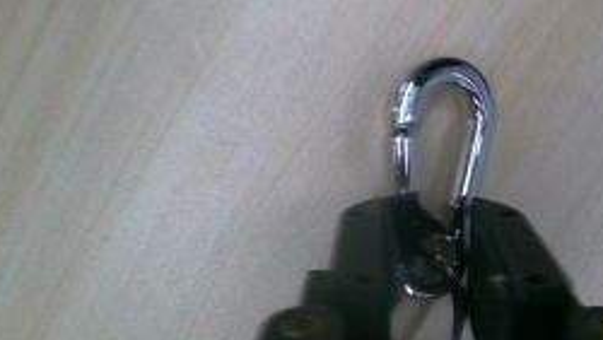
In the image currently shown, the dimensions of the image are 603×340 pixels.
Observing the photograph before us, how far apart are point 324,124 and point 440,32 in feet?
0.101

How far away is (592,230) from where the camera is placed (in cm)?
10.8

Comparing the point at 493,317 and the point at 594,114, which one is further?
the point at 594,114

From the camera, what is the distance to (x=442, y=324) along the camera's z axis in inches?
4.09

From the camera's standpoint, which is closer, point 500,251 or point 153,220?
point 500,251

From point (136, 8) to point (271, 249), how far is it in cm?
5.7

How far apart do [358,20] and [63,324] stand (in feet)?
0.300

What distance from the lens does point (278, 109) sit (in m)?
0.113

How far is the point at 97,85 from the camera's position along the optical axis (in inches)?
4.59

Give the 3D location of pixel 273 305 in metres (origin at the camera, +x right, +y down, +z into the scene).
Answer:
(-0.006, 0.030, 0.116)

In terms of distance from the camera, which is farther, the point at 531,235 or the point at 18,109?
the point at 18,109

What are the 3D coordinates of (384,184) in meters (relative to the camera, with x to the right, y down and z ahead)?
(0.017, 0.003, 0.106)

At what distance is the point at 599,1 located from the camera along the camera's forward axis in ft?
0.343

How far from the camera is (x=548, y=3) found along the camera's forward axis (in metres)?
0.106

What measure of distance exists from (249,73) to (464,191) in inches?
2.00

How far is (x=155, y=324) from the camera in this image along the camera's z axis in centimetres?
11.9

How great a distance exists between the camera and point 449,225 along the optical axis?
93 millimetres

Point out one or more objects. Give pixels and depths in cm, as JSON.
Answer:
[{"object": "shiny metal carabiner", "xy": [445, 148], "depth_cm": 9.6}]
